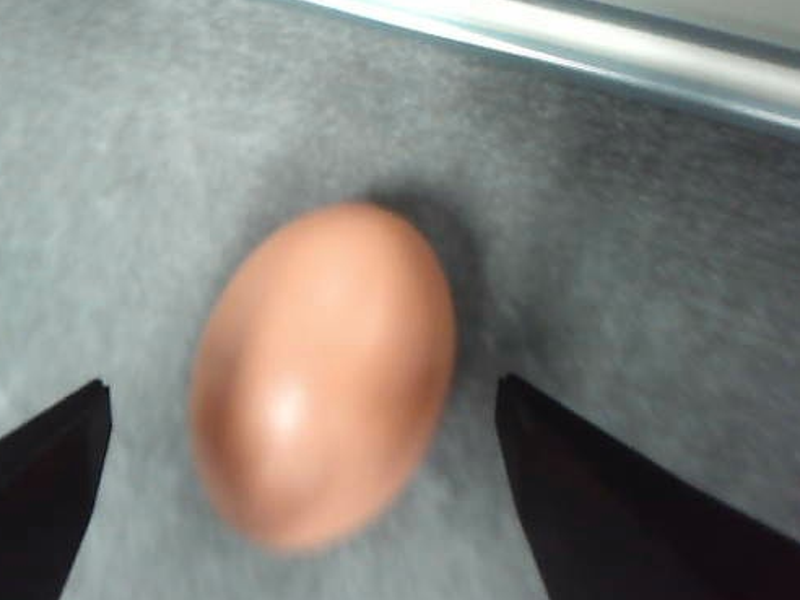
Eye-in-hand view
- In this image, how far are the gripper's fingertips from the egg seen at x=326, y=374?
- 8 mm
